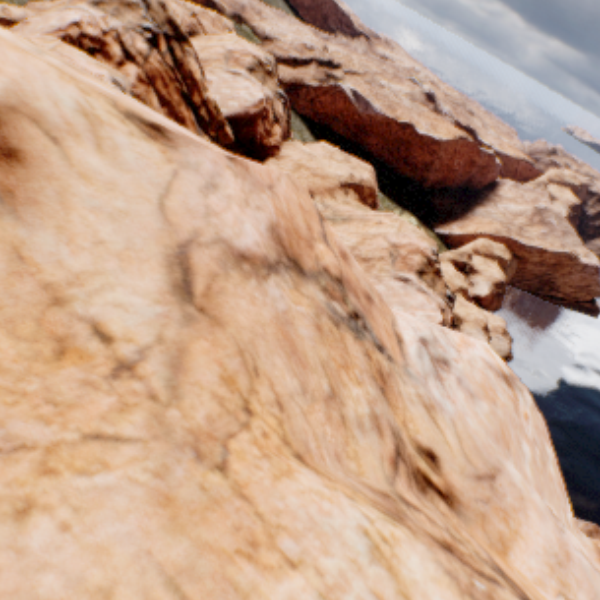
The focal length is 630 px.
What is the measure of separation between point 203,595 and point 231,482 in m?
1.19

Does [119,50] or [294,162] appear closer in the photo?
[119,50]

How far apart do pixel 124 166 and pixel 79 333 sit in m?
2.48

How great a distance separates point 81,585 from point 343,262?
7405 mm

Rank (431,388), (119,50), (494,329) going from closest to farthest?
1. (431,388)
2. (119,50)
3. (494,329)

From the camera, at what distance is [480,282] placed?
69.3m

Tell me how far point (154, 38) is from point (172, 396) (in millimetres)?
43941

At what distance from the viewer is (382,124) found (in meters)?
77.9

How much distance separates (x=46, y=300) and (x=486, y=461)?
827cm

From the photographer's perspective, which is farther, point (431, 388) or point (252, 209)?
point (431, 388)

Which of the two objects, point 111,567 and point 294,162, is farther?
point 294,162

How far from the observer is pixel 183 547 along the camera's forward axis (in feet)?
15.9

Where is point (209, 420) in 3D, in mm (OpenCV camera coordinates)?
(-840, 1154, 6098)

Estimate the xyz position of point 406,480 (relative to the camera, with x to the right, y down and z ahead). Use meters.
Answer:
(1.46, 2.45, 8.38)

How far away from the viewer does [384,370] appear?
982 cm

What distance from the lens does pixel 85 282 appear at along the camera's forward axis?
610 centimetres

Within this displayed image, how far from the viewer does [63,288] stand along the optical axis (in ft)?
19.4

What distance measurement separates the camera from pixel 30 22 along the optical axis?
140ft

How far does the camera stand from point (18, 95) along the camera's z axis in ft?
22.8

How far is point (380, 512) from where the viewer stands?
6681 millimetres

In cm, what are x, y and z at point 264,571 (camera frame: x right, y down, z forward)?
(-26, 218, 506)

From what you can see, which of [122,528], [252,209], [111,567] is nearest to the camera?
[111,567]

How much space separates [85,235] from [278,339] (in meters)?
2.50
